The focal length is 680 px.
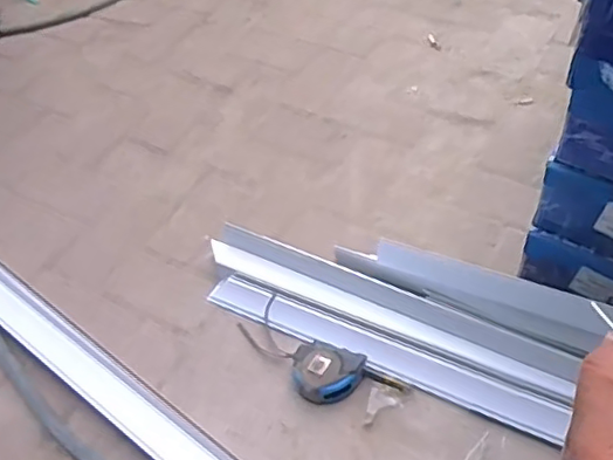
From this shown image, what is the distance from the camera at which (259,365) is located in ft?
3.14

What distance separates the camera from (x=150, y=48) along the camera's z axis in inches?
61.24

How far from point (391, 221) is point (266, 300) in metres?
0.25

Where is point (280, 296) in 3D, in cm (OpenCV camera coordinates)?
(-3.9, 10.0, 101.3)

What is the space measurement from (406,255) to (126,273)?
0.47 m

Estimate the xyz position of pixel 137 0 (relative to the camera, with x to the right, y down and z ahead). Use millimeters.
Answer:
(-421, -571, 1711)

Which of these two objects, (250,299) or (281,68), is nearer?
(250,299)

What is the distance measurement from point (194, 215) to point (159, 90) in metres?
0.38

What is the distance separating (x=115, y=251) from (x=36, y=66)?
624 millimetres

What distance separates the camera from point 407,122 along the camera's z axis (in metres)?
1.25

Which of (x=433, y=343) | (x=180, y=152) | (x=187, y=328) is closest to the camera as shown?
(x=433, y=343)

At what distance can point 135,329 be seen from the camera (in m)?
1.05

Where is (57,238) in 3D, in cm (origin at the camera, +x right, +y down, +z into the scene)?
(-43.5, 1.5, 119.5)

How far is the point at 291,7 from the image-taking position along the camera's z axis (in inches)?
64.34

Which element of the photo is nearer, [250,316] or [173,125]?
[250,316]

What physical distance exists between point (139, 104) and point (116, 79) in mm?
107

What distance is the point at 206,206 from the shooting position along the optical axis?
3.939ft

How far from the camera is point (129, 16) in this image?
5.422ft

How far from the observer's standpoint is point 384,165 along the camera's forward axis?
1.17m

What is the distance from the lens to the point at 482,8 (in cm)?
148.3

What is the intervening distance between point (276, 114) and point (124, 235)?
38.0 centimetres

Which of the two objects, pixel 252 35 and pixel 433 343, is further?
pixel 252 35

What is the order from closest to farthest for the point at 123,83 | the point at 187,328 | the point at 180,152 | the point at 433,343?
the point at 433,343
the point at 187,328
the point at 180,152
the point at 123,83
